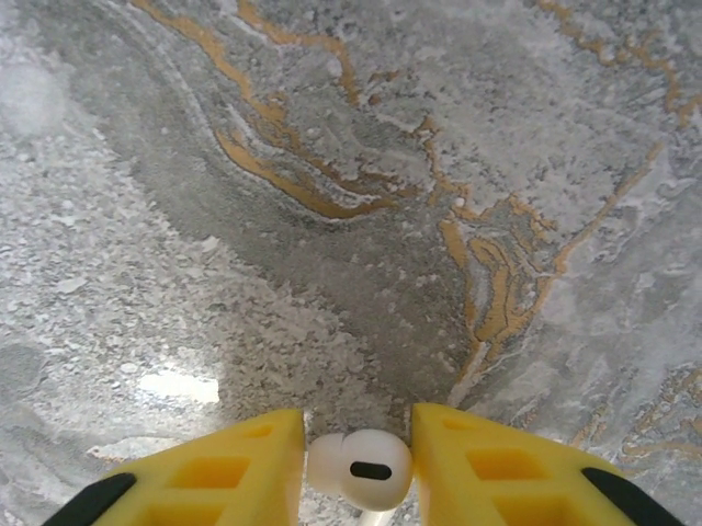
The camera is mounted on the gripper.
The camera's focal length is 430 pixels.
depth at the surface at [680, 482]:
3.9 in
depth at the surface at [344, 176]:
3.1 in
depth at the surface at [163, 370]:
3.5 in
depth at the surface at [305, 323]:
3.4 in
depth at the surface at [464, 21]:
2.8 in
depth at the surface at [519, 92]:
3.0 in
